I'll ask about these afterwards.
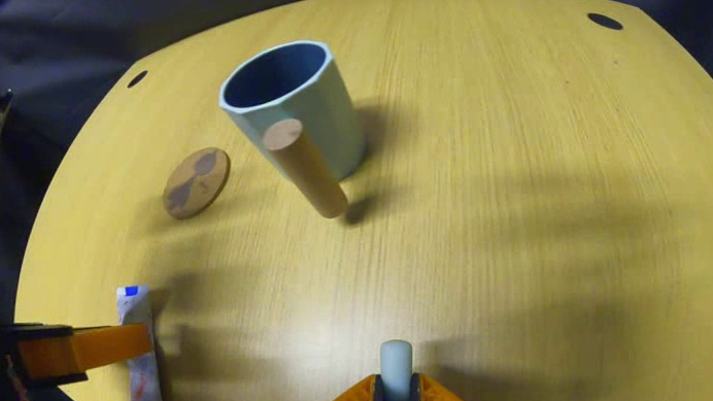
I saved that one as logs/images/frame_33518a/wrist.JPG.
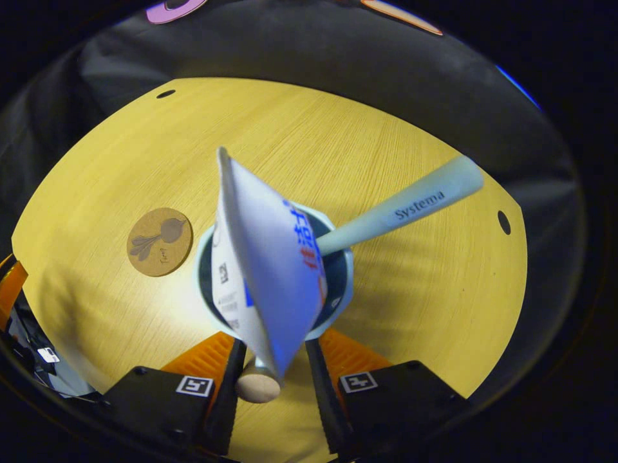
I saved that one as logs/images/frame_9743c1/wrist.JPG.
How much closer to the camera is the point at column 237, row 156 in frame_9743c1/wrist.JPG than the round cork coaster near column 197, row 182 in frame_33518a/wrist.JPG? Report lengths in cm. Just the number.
5.9
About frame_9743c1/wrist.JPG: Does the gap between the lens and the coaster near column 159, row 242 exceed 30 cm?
no
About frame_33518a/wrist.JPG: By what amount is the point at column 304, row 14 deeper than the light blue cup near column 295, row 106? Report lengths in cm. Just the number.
29.8
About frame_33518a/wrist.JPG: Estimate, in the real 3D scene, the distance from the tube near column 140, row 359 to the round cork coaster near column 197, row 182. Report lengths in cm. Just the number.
19.0
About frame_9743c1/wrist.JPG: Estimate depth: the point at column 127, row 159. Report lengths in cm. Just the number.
21.6
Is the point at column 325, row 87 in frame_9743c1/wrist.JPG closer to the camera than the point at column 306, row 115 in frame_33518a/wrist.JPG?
no
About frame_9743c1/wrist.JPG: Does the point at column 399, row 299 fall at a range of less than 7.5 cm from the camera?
no
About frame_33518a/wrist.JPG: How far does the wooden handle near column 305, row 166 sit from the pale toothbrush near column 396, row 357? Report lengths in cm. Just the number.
11.0
